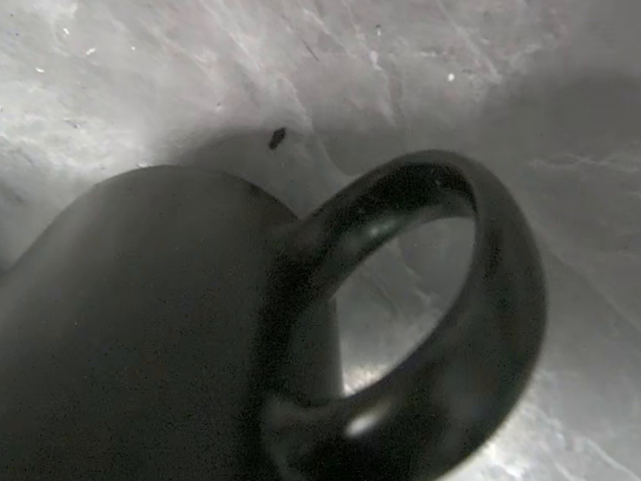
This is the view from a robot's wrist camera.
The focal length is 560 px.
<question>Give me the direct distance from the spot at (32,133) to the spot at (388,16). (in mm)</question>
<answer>107</answer>
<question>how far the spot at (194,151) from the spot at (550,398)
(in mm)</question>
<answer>118</answer>
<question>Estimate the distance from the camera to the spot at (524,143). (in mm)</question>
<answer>145</answer>
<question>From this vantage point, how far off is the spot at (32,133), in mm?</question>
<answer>162</answer>
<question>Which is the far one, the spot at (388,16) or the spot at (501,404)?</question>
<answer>spot at (388,16)</answer>
